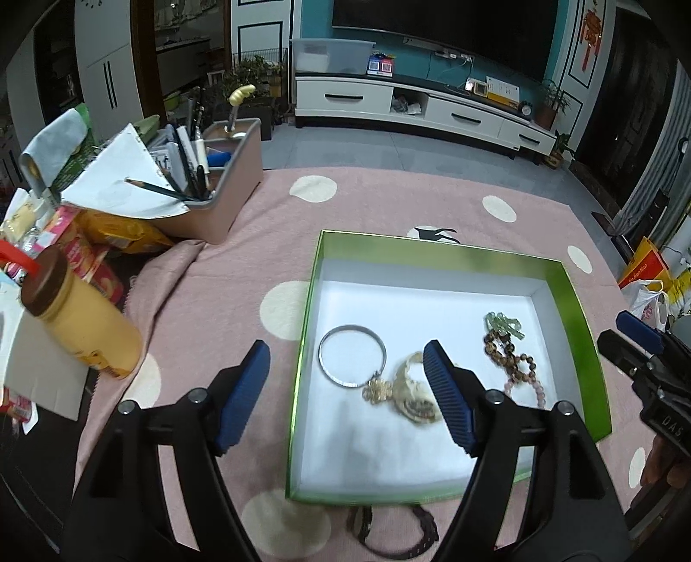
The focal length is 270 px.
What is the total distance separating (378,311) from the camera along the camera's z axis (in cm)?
26.3

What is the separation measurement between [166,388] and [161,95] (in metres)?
2.72

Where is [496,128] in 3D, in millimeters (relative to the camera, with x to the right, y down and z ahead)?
(1092, -1053, 1474)

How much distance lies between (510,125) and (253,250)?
2030 millimetres

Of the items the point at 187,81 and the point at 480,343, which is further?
the point at 187,81

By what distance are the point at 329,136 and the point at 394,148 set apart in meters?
0.41

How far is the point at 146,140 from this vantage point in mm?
273

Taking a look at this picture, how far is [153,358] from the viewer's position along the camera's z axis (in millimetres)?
206

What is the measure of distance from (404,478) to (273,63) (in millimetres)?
1996

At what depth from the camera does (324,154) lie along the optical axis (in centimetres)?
134.7

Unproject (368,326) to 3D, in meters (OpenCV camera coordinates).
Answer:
(0.022, 0.050, 0.252)

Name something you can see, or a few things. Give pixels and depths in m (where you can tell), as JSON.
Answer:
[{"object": "pink organizer bin", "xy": [233, 190], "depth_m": 0.306}, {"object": "blurred yellow jar", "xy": [82, 322]}, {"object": "silver bangle", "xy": [352, 356]}, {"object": "dark wristwatch", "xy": [391, 534]}, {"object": "gold charm", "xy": [377, 390], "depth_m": 0.202}]

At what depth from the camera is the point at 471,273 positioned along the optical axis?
0.26 metres

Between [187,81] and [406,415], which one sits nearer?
[406,415]

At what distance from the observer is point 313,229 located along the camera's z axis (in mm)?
332

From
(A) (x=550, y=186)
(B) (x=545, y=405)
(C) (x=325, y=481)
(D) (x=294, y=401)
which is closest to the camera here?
(D) (x=294, y=401)

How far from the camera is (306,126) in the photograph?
5.160ft

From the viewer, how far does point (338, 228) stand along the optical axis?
0.34m
